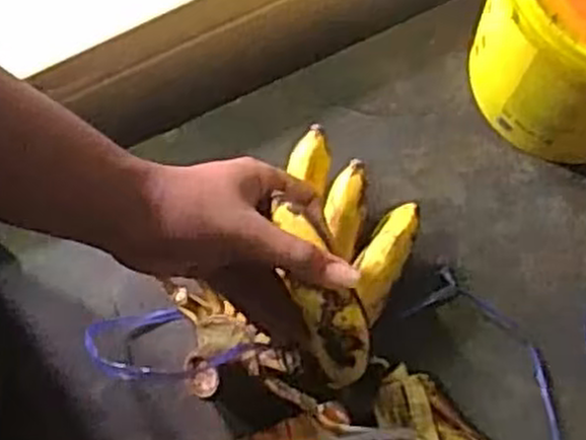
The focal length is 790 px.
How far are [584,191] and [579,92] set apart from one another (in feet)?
0.434

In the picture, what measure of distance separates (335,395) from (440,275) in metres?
0.114

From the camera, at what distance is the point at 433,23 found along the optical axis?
604 mm

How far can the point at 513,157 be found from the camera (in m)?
0.581

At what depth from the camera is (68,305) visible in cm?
55.8

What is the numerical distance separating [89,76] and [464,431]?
35.9 centimetres

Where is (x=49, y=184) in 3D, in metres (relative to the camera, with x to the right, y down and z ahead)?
(-0.121, -0.018, 0.386)

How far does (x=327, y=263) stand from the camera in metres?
0.437

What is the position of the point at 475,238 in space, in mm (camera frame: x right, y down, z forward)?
(129, 13, 567)

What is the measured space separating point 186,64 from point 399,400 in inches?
11.98

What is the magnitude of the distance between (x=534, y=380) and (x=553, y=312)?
48 millimetres

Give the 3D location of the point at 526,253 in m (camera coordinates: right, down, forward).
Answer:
(0.164, 0.024, 0.565)

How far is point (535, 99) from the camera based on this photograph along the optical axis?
19.59 inches

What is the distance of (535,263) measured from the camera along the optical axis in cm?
56.3

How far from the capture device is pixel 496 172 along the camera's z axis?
0.579 m

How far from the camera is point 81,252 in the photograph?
1.885 ft

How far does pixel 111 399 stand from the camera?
54.6cm

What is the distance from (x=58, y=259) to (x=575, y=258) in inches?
14.51
